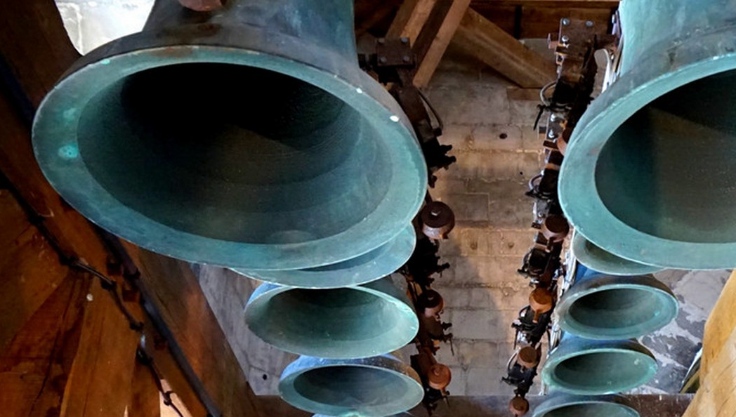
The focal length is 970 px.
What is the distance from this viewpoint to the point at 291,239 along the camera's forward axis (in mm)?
1958

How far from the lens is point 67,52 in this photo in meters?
2.61

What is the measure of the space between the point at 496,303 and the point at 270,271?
4.08 m

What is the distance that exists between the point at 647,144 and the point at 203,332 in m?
2.06

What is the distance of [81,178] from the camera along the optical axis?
5.93 ft

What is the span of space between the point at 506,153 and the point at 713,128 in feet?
14.6

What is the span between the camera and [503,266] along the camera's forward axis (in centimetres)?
613

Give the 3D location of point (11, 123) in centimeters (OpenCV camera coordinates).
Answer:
(-78, -18, 229)

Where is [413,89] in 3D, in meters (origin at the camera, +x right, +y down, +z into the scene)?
(0.11, -0.29, 2.39)

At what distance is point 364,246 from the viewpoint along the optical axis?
191 cm

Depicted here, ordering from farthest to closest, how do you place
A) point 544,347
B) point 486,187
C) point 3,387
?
1. point 486,187
2. point 544,347
3. point 3,387

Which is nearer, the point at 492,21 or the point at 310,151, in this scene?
the point at 310,151

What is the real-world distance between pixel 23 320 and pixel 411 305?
96 cm

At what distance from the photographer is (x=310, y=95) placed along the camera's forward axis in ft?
7.20

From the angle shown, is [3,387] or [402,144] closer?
[402,144]

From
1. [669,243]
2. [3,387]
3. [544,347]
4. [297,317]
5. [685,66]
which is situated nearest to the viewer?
[685,66]

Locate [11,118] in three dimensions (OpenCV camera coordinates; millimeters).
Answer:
(-777, -194, 2284)

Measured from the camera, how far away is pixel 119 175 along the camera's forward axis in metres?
1.91

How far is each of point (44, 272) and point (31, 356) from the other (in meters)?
0.20

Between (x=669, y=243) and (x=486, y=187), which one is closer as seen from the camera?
(x=669, y=243)

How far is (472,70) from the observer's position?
21.9ft

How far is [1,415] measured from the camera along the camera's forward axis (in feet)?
7.60

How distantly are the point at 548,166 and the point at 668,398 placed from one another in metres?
2.29
